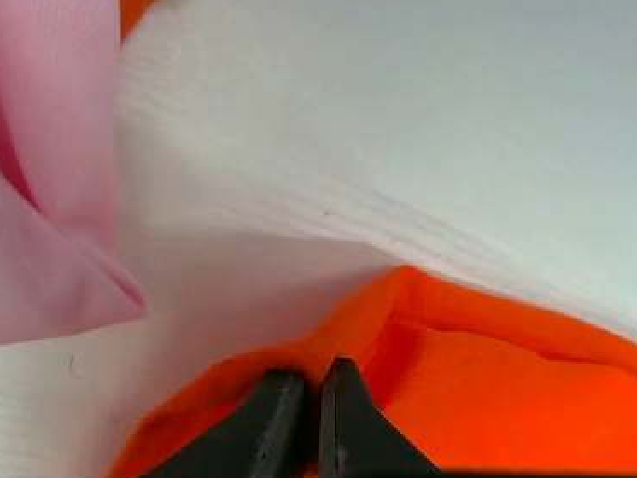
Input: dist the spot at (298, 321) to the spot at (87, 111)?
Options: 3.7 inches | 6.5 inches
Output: 3.7 inches
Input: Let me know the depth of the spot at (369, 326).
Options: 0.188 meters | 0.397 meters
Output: 0.188 meters
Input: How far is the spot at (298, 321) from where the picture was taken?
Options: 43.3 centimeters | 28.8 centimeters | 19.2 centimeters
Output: 19.2 centimeters
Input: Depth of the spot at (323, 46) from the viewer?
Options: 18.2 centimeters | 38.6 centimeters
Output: 18.2 centimeters
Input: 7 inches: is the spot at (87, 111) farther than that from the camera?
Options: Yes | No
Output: No
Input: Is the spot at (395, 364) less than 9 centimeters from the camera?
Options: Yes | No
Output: No
